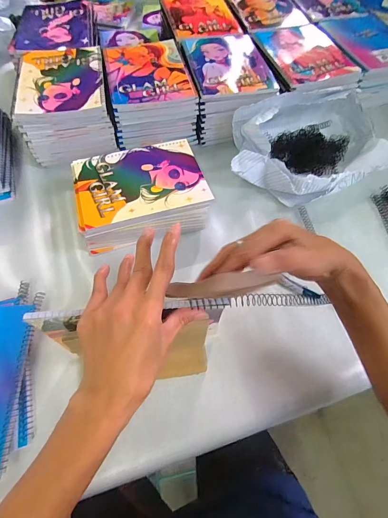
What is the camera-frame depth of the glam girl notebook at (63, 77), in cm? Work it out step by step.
Edges: (17, 81), (102, 80)
Actual size parallel to the image plane ≈ 15.6 cm
Size in pixels = √((102 − 17)² + (81 − 80)²) = 85 px
Focal length ≈ 300 px
Depth = focal length × actual size ÷ size in pixels = 300 × 15.6 ÷ 85 = 55.1 cm
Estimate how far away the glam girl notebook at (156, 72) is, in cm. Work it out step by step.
Edges: (107, 81), (187, 70)
Actual size parallel to the image plane ≈ 15.3 cm
Size in pixels = √((187 − 107)² + (81 − 70)²) = 81 px
Depth = focal length × actual size ÷ size in pixels = 300 × 15.3 ÷ 81 = 56.7 cm
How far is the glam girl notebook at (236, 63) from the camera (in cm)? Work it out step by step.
Edges: (181, 42), (278, 89)
Actual size parallel to the image plane ≈ 21.3 cm
Size in pixels = √((278 − 181)² + (89 − 42)²) = 108 px
Depth = focal length × actual size ÷ size in pixels = 300 × 21.3 ÷ 108 = 59.2 cm
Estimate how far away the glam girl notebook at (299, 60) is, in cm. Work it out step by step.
Edges: (252, 34), (359, 74)
Actual size parallel to the image plane ≈ 23.8 cm
Size in pixels = √((359 − 252)² + (74 − 34)²) = 114 px
Depth = focal length × actual size ÷ size in pixels = 300 × 23.8 ÷ 114 = 62.6 cm
